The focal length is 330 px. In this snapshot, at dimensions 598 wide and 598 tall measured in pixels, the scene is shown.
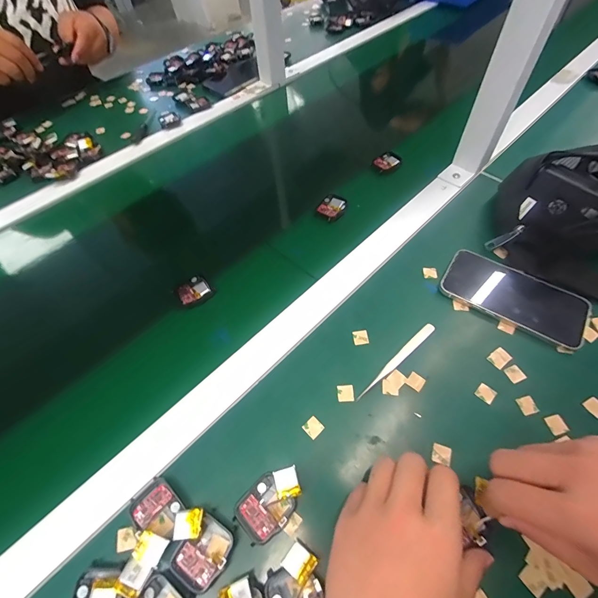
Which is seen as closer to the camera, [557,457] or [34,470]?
[557,457]

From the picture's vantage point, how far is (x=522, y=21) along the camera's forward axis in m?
0.35

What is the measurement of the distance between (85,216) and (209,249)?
36.1 centimetres

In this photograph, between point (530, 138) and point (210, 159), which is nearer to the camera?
point (530, 138)

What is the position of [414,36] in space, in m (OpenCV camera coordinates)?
(0.372, -0.847, 1.064)

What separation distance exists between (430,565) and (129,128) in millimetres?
770

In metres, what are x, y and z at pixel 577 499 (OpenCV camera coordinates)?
(0.158, 0.114, 0.186)

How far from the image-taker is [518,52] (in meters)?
0.37

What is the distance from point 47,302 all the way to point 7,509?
2.061ft

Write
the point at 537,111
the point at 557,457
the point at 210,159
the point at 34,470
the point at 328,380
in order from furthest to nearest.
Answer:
the point at 210,159 > the point at 537,111 > the point at 34,470 > the point at 328,380 > the point at 557,457

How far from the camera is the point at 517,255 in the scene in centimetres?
39.4

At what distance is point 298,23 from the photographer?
90.6 centimetres

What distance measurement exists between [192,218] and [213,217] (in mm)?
65

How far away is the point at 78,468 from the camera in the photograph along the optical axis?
18.79 inches

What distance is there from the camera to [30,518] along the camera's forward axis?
395 mm

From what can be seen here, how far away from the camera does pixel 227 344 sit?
725 millimetres

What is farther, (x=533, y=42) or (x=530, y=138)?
(x=530, y=138)

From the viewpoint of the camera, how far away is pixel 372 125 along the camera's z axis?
1.75 metres

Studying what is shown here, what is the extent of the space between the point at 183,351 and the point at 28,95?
70.6 centimetres

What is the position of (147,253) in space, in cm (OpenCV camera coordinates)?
(-48.9, -14.8, 106.0)

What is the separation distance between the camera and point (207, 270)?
114.1cm

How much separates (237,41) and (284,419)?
2.943 ft

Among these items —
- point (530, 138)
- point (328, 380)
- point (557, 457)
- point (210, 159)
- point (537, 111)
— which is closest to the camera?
point (557, 457)
